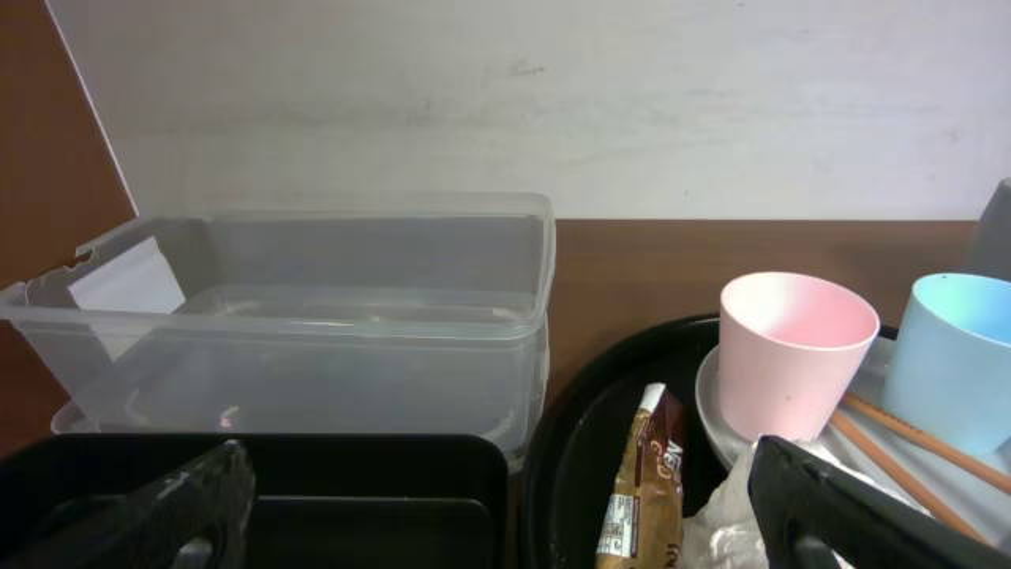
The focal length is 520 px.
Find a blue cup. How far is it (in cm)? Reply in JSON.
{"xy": [945, 394], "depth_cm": 27.2}
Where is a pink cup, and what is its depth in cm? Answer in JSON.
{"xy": [798, 324], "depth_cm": 30.0}
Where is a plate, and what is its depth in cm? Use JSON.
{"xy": [973, 498], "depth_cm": 26.8}
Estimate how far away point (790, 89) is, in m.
0.528
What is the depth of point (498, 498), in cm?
27.0
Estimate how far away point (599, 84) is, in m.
0.540
